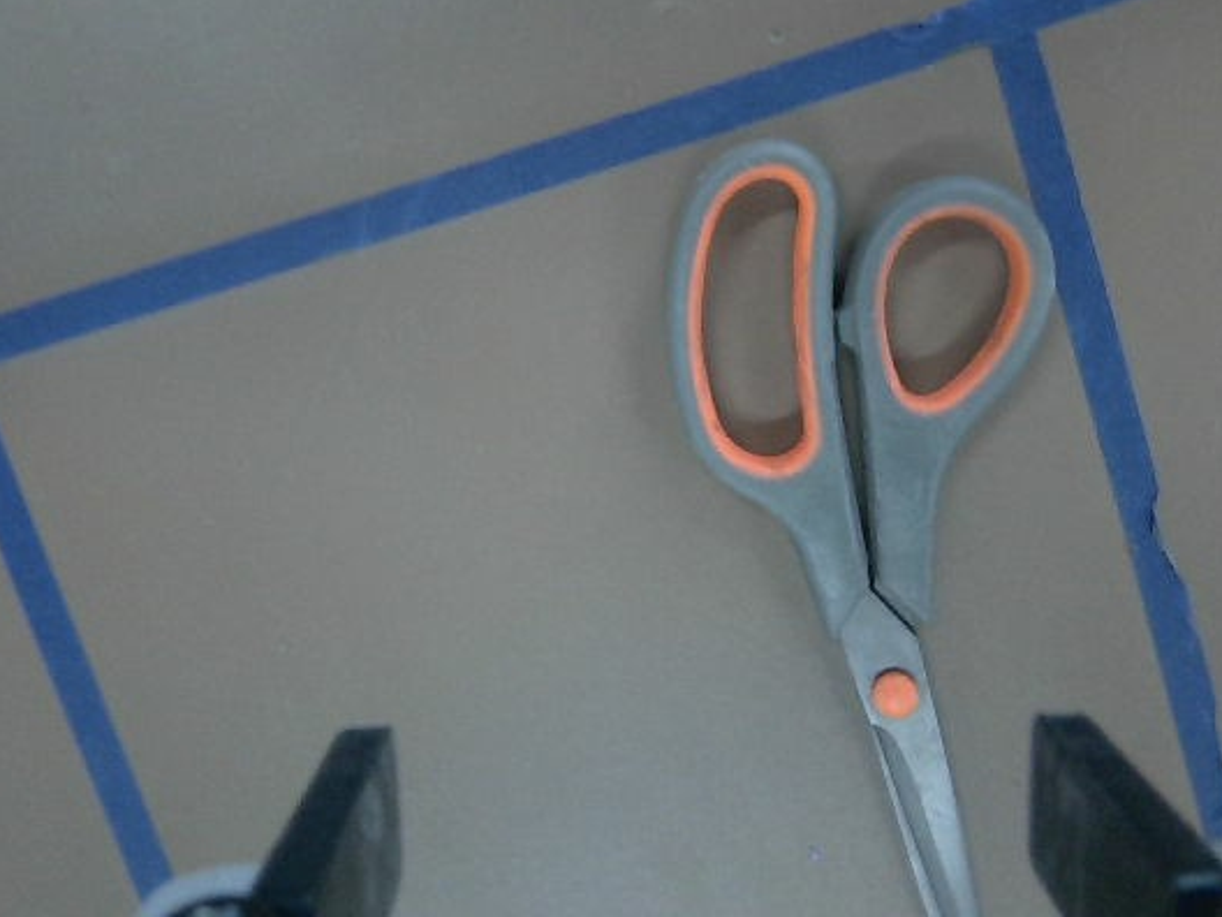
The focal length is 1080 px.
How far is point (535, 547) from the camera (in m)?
0.240
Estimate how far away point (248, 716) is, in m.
0.249
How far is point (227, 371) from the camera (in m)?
0.238
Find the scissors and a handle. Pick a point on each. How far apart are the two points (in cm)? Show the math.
Scissors: pixel (862, 540), depth ≈ 22.8 cm
Handle: pixel (804, 487), depth ≈ 22.4 cm
Difference across the image ≈ 1.7 cm
Depth difference = 22.8 - 22.4 = 0.4 cm
Distance = √(difference across the image² + depth difference²) = √(1.7² + 0.4²) = 1.7 cm
